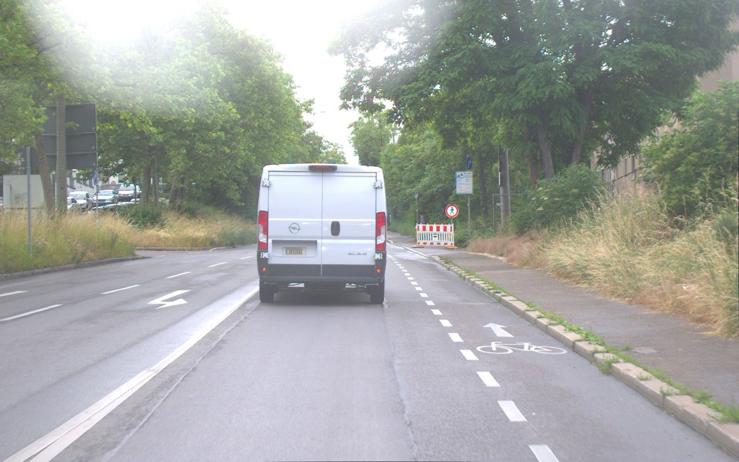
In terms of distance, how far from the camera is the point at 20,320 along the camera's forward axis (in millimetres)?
17965

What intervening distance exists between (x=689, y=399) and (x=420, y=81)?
32.1m

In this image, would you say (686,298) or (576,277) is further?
(576,277)

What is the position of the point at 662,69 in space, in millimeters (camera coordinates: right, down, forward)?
(9262, -4879, 41275)

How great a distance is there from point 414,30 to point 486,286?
64.1 ft

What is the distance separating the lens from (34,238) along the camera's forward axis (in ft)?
112

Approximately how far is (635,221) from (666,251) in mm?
2649

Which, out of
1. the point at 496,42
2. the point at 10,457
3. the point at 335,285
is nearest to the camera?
the point at 10,457

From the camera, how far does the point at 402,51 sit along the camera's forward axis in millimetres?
41231

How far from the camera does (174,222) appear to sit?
191ft

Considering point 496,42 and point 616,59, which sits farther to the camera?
point 496,42

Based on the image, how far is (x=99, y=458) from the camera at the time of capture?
8020 mm

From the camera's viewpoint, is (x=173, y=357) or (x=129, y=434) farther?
(x=173, y=357)

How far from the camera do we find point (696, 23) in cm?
3601

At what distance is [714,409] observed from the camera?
30.8 ft

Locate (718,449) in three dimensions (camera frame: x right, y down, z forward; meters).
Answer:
(2.28, 1.43, 8.54)

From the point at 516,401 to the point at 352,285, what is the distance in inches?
387

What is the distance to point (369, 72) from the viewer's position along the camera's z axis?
1605 inches

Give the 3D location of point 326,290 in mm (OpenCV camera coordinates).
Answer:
(-645, 1005, 20840)

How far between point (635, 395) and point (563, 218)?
21595 millimetres

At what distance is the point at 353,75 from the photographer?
41.0 m

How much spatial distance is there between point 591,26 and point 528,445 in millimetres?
28960

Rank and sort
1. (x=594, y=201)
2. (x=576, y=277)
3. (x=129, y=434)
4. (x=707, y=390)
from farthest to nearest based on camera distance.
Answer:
1. (x=594, y=201)
2. (x=576, y=277)
3. (x=707, y=390)
4. (x=129, y=434)
